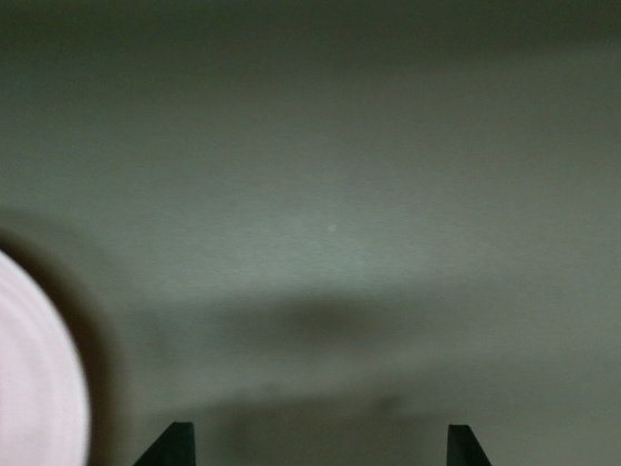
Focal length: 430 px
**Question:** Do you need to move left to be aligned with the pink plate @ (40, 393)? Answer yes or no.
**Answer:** Yes.

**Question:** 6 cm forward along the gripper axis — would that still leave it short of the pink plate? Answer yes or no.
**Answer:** No.

